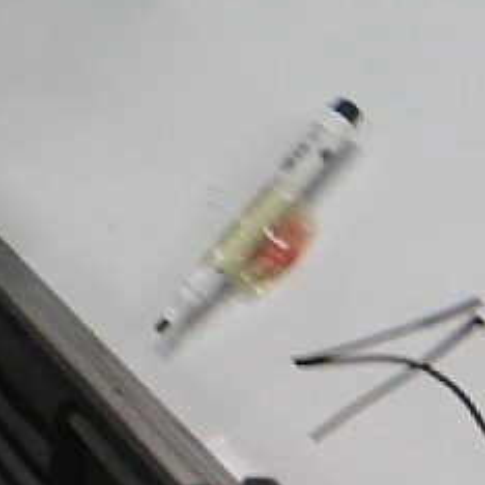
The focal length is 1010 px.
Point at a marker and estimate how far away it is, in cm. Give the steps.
Position in the image: (258, 245)
Opposite edges: (246, 210), (298, 254)
Span in the image = √((298 - 246)² + (254 - 210)²) = 68 px
Actual span ≈ 3.0 cm
Depth = focal length · actual span / span in the image = 1010 · 3.0 / 68 = 44.6 cm
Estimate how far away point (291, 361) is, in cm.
42.4
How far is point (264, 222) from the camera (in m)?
0.433
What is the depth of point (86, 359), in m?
0.471
